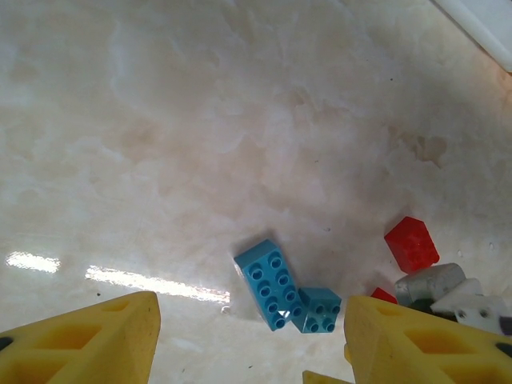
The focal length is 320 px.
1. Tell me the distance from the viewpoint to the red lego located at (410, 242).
27.9 cm.
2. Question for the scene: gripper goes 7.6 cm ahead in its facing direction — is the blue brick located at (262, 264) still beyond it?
Yes.
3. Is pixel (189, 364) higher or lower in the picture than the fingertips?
Lower.
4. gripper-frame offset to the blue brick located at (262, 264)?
0.6 cm to the right, 7.4 cm down and 11.4 cm forward.
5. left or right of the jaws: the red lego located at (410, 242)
Right.
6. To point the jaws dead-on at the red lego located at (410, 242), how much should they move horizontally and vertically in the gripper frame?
14.0 cm to the right and 8.8 cm down.
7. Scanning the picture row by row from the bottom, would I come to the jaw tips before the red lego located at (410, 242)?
Yes.
